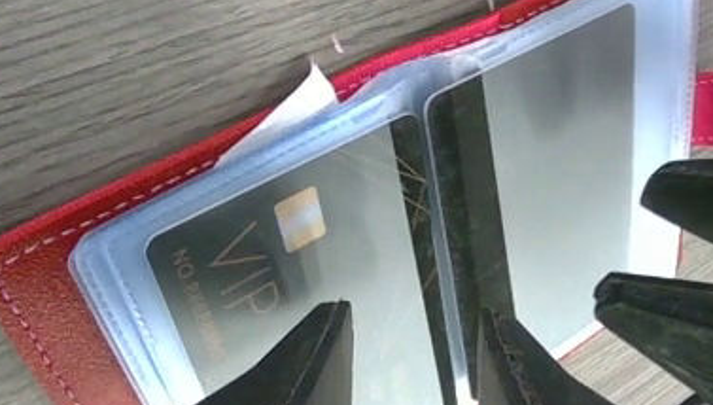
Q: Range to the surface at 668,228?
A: about 216 mm
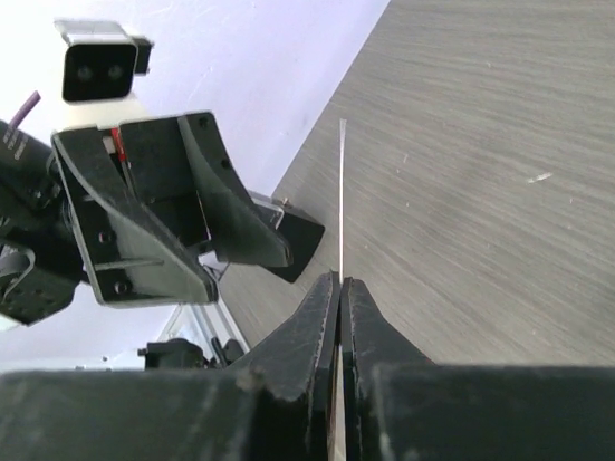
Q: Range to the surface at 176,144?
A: about 312 mm
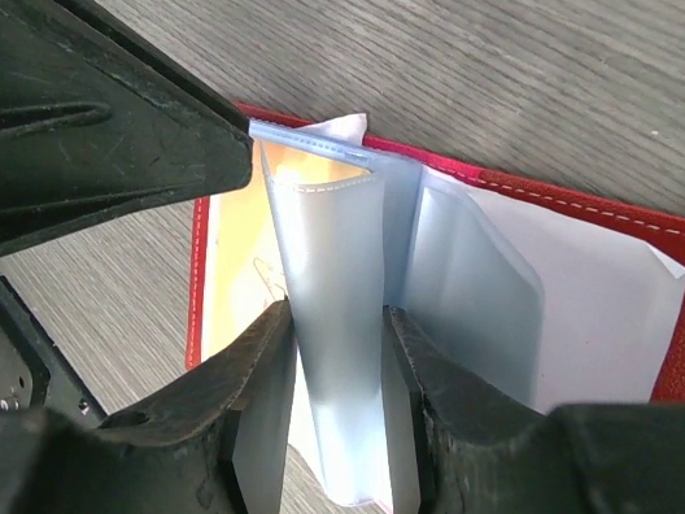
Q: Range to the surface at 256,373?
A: about 94 mm
